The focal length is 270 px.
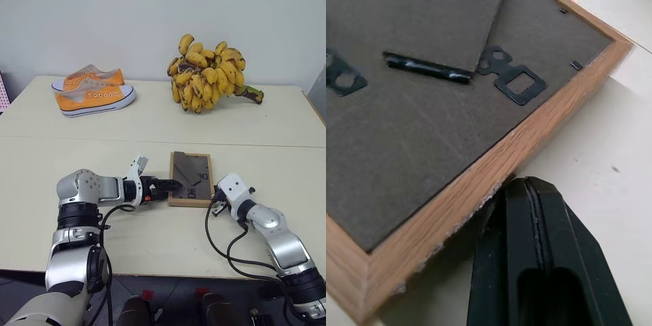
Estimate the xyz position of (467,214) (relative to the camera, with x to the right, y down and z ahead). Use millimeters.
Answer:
(-6, 14, 72)

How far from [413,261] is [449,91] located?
0.191 feet

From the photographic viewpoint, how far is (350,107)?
0.08 metres

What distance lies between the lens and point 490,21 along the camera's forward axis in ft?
0.39

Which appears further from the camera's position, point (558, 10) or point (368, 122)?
point (558, 10)

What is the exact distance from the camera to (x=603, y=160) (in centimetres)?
12.8

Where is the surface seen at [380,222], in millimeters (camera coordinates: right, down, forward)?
(-27, 15, 66)

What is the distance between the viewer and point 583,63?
0.12 m

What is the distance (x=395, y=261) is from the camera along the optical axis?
6.3cm

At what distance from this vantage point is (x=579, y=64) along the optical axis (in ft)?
0.40

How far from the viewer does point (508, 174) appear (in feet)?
0.27

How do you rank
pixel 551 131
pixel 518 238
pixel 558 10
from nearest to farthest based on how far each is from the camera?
pixel 518 238, pixel 551 131, pixel 558 10

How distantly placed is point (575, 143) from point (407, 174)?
8.7 centimetres

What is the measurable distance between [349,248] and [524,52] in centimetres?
9.9

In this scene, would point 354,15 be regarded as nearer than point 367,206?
No

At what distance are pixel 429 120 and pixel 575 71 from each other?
0.07m

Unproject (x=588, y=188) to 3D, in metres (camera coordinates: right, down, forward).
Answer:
(0.045, 0.011, 0.117)

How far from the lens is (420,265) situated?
64mm

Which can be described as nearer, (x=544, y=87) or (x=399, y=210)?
(x=399, y=210)

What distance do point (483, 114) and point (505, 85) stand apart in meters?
0.02

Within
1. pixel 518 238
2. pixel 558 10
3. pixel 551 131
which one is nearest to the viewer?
pixel 518 238

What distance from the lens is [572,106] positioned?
0.346 feet

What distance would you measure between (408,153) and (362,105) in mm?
23
